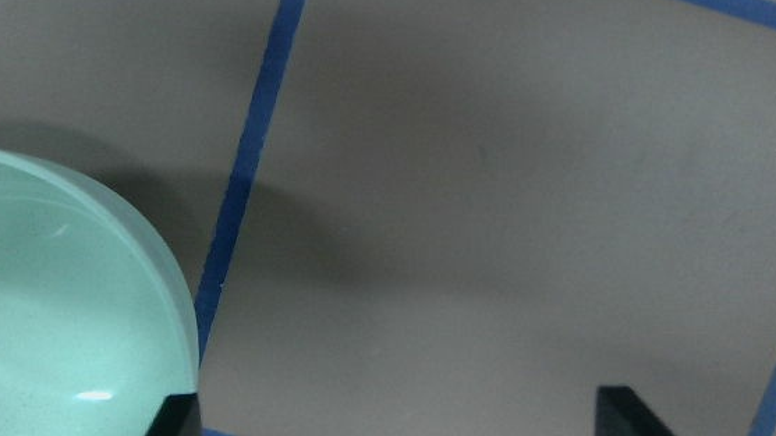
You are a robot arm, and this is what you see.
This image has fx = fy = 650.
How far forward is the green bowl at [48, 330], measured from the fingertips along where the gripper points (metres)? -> roughly 0.096 m
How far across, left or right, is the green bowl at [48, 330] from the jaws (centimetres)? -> left 13.1 cm
